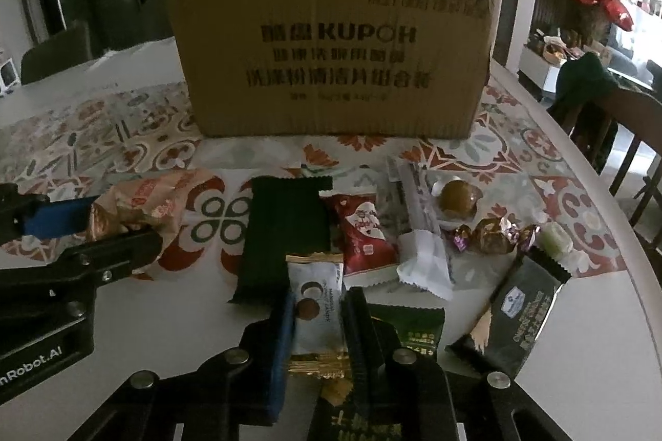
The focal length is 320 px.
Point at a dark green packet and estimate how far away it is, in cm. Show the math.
Location: (287, 211)
Edges: (245, 233), (330, 248)
Size in the image = sqrt((330 - 245)**2 + (248 - 233)**2) = 86 px
Physical size ~ 4.9 cm
Depth = focal length * physical size / size in the image = 320 * 4.9 / 86 = 18.2 cm
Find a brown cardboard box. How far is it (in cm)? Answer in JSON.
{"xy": [313, 38], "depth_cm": 18.7}
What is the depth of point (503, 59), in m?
2.224
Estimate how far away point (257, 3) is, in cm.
16.8
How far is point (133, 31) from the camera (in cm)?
129.2
